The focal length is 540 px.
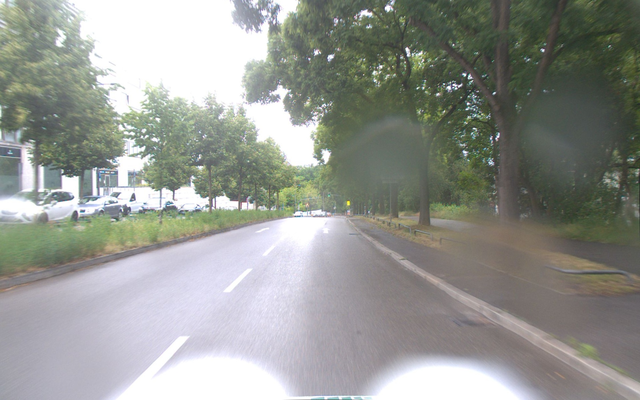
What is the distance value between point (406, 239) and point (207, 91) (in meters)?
15.1

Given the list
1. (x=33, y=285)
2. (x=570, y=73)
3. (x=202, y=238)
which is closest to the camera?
(x=33, y=285)

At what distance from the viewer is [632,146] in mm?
19805

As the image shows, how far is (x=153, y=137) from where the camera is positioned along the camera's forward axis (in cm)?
2144

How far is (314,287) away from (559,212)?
1723 centimetres

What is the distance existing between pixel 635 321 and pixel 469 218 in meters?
28.2

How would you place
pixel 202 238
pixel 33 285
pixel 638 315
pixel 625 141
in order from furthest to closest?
pixel 202 238 → pixel 625 141 → pixel 33 285 → pixel 638 315

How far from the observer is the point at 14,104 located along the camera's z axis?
1073 cm

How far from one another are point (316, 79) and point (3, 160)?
30.9 meters

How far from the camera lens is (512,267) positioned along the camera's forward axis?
1028 cm

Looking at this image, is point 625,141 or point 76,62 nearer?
point 76,62

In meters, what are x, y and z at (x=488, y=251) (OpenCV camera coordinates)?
(3.71, 1.18, 12.26)

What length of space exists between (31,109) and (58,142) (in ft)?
3.26

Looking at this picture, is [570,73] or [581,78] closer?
[581,78]

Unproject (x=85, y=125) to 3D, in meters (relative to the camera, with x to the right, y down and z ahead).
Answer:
(-5.23, -1.48, 11.71)

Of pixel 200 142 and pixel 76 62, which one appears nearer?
pixel 76 62

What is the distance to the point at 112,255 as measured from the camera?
13.3m

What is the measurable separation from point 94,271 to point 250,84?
12.2 meters

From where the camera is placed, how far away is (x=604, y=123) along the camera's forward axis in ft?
68.7

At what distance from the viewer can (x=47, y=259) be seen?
34.5ft

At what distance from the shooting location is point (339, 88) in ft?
72.6

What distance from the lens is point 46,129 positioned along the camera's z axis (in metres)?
12.0

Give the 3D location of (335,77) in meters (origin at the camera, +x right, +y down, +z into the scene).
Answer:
(0.43, -4.83, 22.87)
